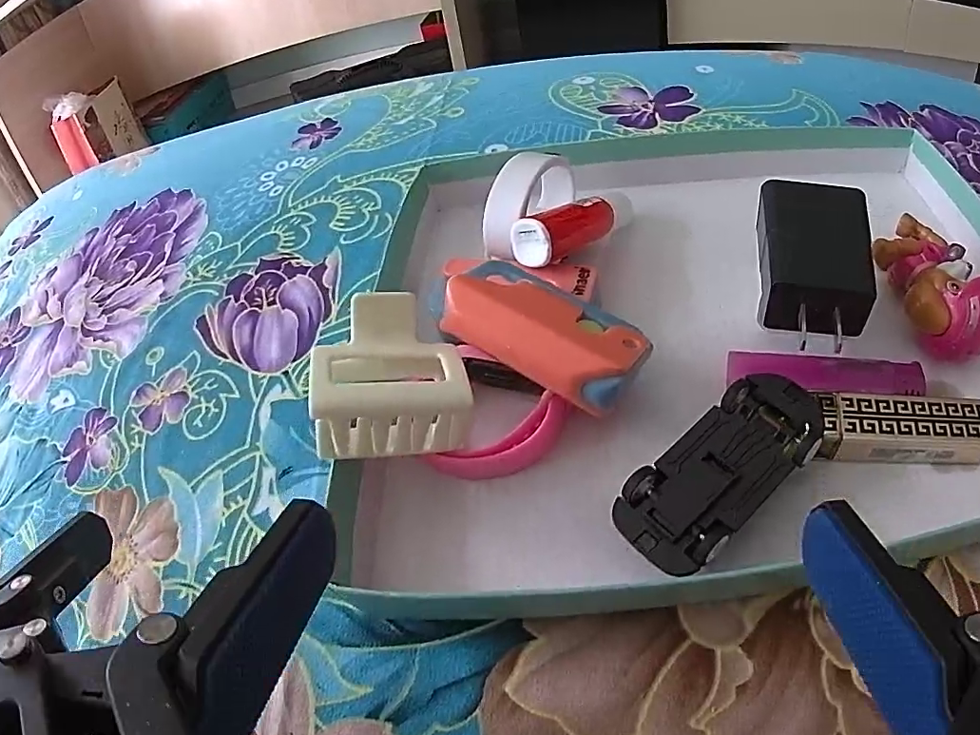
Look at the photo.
For an observer way out past the upturned black toy car near (711,478) and the red tube near (568,231), facing the camera, which would be the background object, the red tube near (568,231) or the upturned black toy car near (711,478)? Answer in JSON. Answer: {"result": "the upturned black toy car"}
Turning the photo upside down by spinning it 180 degrees, on which side would the gold patterned box near (911,431) appear, left or right? Answer in JSON. Answer: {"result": "left"}
To list the black plug charger near (816,260) ahead of the red tube near (568,231) when naming things across the image from one edge to the other, which edge, right or left, do you begin at? Answer in JSON. Answer: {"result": "right"}
Starting your eye at the black plug charger near (816,260) in the image and moving it to the red tube near (568,231), does your gaze move right or left? Answer in JSON. Answer: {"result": "left"}
In a depth visualization where nearer surfaces are drawn brighter, which would appear brighter, the red tube near (568,231) or the upturned black toy car near (711,478)? Answer in JSON. Answer: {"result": "the upturned black toy car"}
